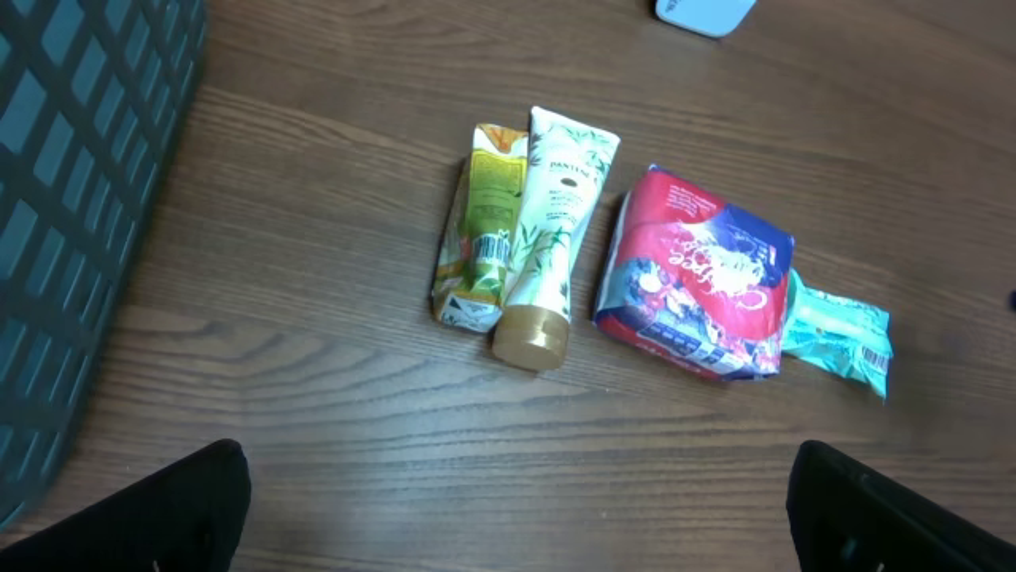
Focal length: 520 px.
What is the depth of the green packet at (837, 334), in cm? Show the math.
True size ≈ 6.4 cm
Edges: (822, 370), (853, 300)
Size in the image = √((853 − 822)² + (370 − 300)²) = 77 px
Depth = focal length × true size ÷ size in the image = 520 × 6.4 ÷ 77 = 43.2 cm
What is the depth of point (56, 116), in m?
0.19
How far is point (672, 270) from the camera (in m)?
0.35
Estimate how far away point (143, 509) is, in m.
0.07
